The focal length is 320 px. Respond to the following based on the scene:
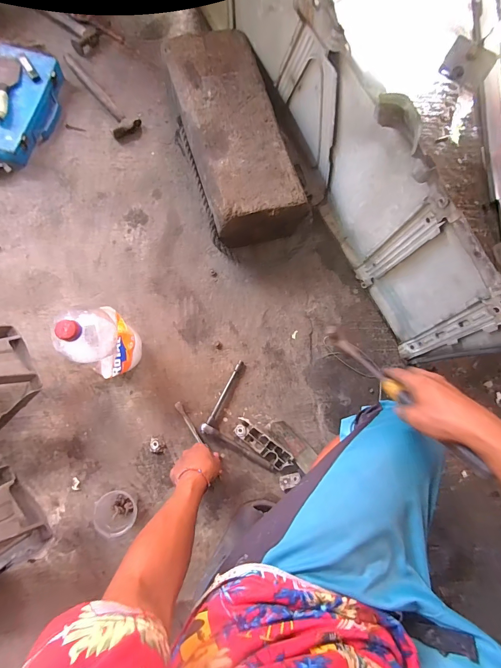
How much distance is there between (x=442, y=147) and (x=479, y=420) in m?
1.034

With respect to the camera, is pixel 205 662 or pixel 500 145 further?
pixel 500 145

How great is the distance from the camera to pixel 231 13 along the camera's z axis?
36.17 inches

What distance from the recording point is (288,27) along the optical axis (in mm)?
692

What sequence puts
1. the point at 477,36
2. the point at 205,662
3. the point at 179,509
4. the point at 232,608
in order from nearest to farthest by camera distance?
1. the point at 205,662
2. the point at 232,608
3. the point at 179,509
4. the point at 477,36

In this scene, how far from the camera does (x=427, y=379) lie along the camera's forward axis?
1.423 feet

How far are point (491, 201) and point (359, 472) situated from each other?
101.1 cm

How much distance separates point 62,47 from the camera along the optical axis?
96.7 cm

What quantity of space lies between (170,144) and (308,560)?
40.90 inches

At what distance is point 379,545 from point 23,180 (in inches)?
45.04

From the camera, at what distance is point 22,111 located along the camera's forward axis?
2.805ft

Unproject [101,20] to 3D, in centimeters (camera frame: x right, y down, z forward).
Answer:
(-46.7, -98.3, 99.0)

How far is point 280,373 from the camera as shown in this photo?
79.5cm

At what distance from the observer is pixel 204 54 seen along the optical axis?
80.3 cm

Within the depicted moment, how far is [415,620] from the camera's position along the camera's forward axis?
1.485 ft

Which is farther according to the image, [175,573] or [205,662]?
[175,573]

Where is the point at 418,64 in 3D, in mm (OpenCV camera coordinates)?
(646, -1037, 1213)

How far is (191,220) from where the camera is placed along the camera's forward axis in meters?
0.868

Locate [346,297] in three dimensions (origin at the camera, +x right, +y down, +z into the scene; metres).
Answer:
(0.261, -0.098, 0.857)

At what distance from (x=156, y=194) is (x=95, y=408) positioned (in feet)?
1.925

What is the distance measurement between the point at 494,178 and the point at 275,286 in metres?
0.834

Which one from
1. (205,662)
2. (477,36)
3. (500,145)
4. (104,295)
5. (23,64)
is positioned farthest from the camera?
(477,36)

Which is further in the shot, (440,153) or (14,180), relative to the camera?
(440,153)
